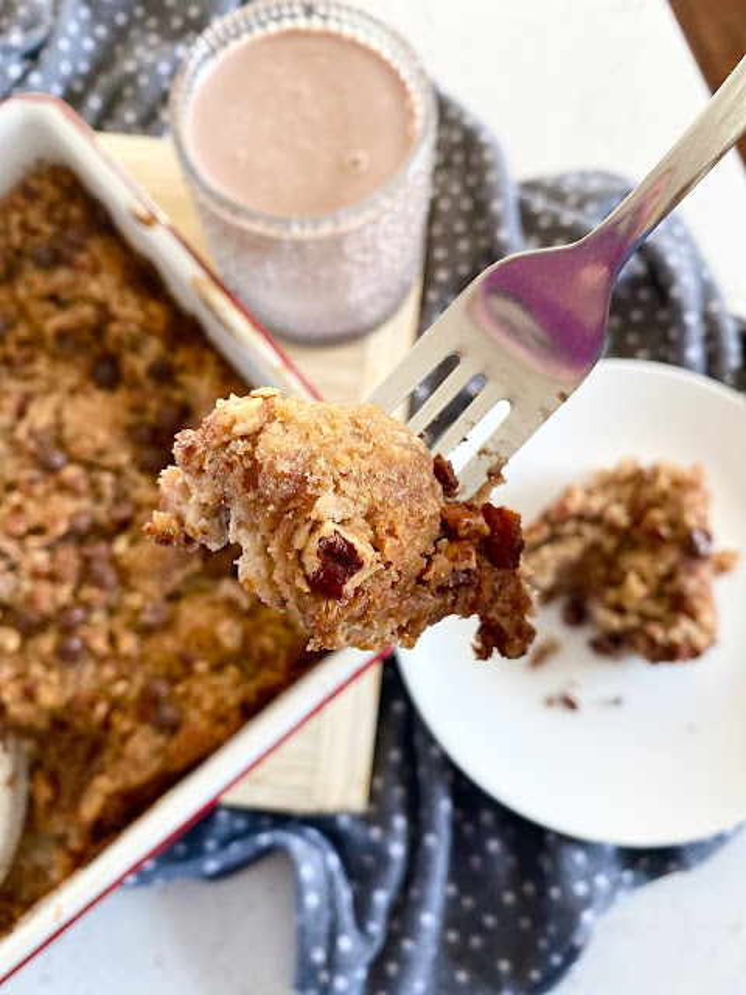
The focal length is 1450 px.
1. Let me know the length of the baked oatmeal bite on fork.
From one end to the other, the baked oatmeal bite on fork is roughly 75mm.
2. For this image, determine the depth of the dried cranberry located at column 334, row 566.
The distance from the camera to the dried cranberry located at column 334, row 566 is 265mm.
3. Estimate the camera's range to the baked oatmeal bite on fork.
In camera coordinates, the baked oatmeal bite on fork has a depth of 273mm.
